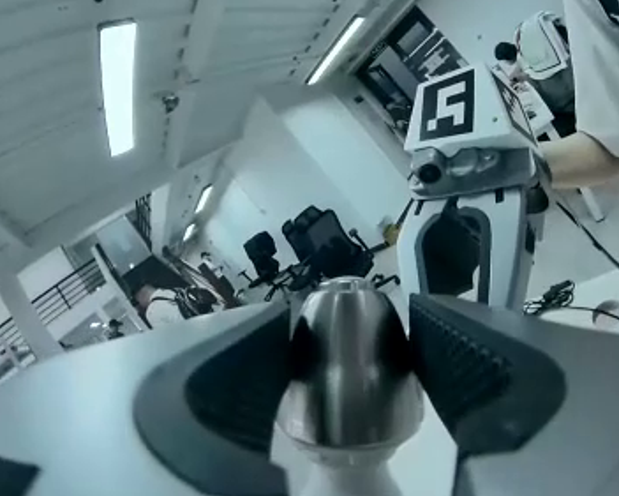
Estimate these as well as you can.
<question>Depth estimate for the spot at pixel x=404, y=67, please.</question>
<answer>Looks like 4.007 meters.</answer>
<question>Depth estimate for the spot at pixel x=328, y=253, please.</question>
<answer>Looks like 2.799 meters.</answer>
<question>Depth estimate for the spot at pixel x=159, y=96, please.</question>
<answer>Looks like 1.825 meters.</answer>
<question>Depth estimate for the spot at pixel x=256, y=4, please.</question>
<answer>Looks like 1.702 meters.</answer>
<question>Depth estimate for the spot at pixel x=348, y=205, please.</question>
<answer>Looks like 3.551 meters.</answer>
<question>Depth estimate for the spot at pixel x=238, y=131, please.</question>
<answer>Looks like 3.844 meters.</answer>
